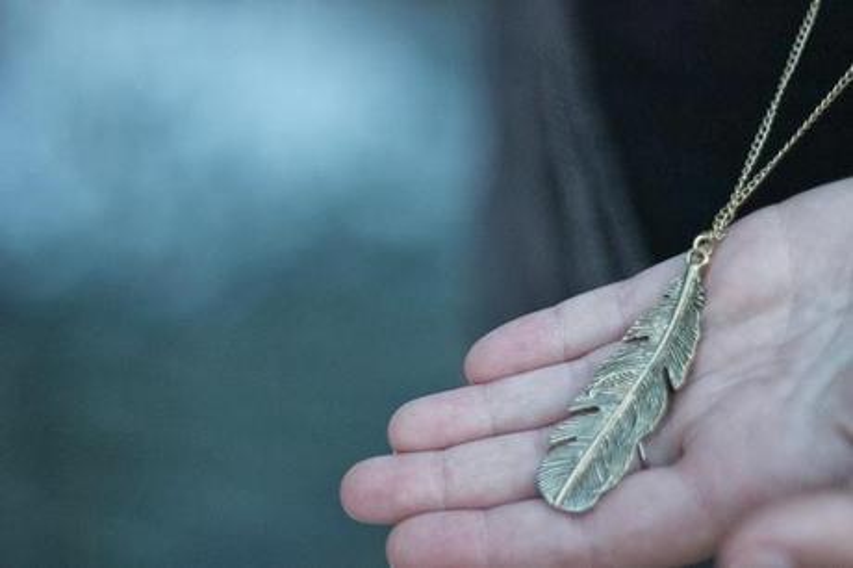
**Question:** The gold feather pendant @ (625, 398) — how wide is it in reality (m)?
**Answer:** 0.018m

**Question:** What is the maximum extent of the gold feather pendant @ (625, 398)?
1) 0.034m 2) 0.048m 3) 0.068m 4) 0.096m
**Answer:** 3

**Question:** Camera distance of the gold feather pendant @ (625, 398)?
1) 0.130m 2) 0.198m 3) 0.302m 4) 0.461m
**Answer:** 4

